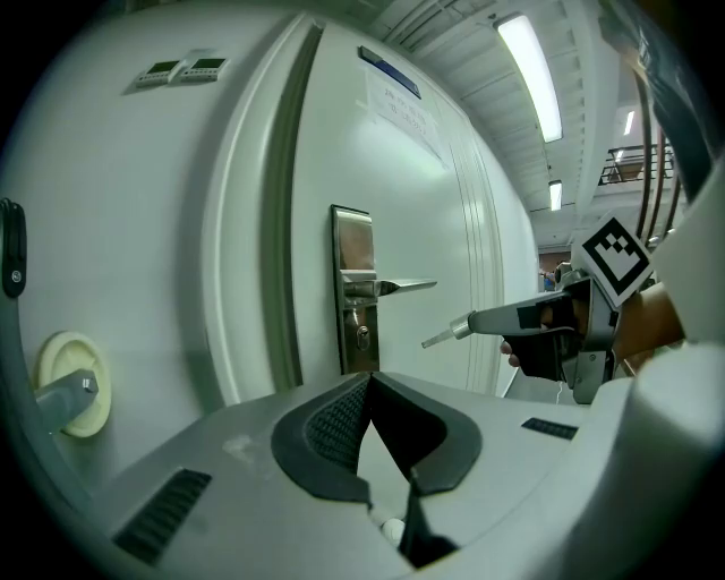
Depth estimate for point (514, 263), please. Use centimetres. 89.8 cm
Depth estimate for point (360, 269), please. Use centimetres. 25.8 cm
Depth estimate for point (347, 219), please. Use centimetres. 24.9 cm
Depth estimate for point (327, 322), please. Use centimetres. 23.7 cm
